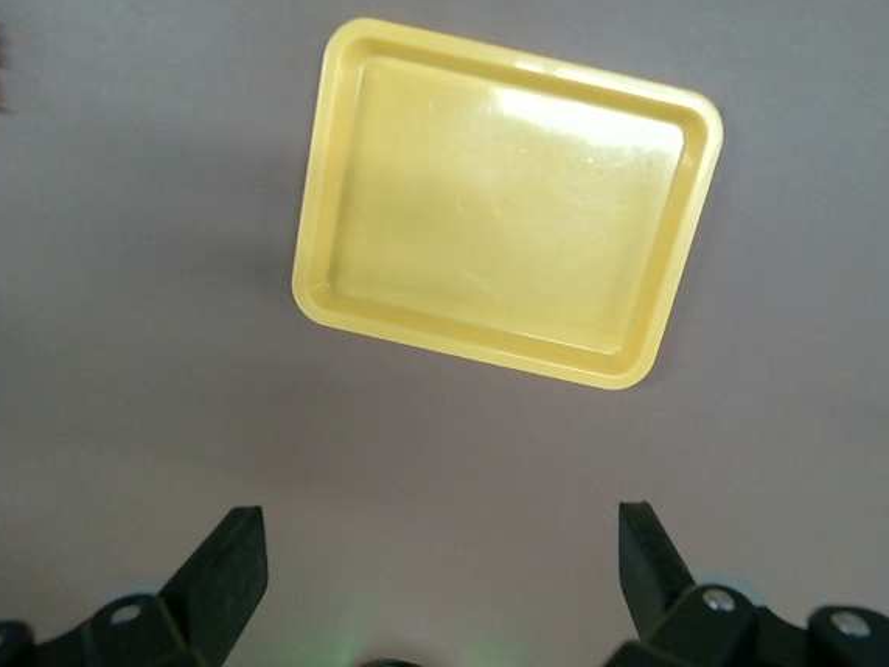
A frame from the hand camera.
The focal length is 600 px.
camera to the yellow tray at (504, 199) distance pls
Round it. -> 21 inches
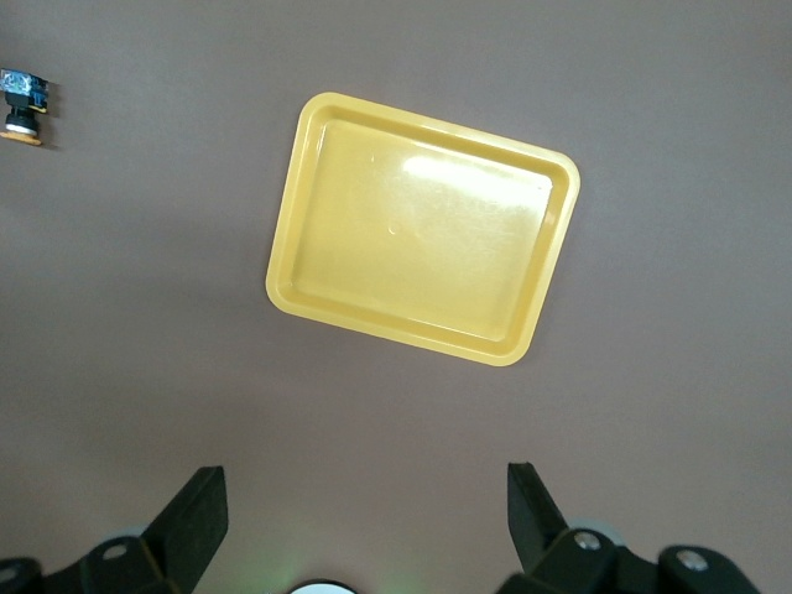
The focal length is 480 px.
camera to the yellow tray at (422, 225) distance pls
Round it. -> 23 inches
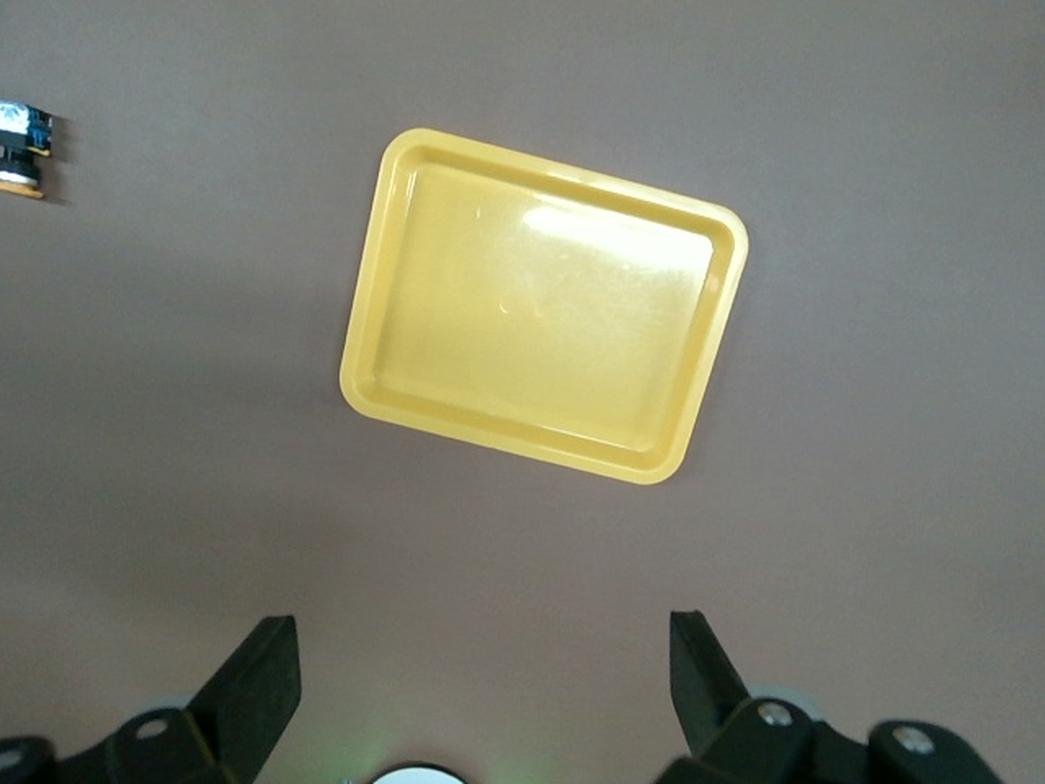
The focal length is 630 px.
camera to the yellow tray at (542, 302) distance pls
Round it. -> 24 inches
